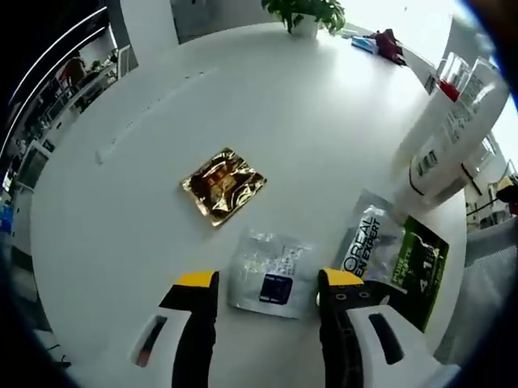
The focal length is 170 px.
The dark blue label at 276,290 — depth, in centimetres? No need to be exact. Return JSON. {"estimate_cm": 12}
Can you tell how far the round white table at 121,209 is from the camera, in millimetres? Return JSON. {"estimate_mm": 149}
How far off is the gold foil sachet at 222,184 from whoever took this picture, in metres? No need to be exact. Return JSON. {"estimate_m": 0.16}
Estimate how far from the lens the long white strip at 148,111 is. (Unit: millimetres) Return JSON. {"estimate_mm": 235}
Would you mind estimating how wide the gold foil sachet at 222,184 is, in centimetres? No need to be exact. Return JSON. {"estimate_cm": 6}
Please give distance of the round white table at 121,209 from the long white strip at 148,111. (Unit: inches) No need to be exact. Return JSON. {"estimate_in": 8}
